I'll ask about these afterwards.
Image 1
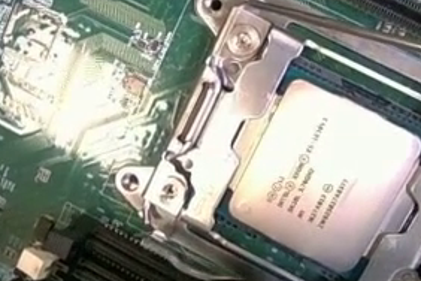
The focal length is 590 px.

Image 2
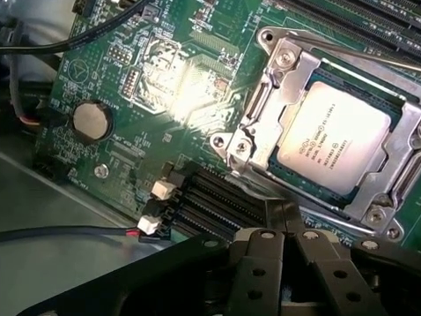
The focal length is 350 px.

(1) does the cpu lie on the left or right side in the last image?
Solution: Right.
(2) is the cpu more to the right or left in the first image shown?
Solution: Right.
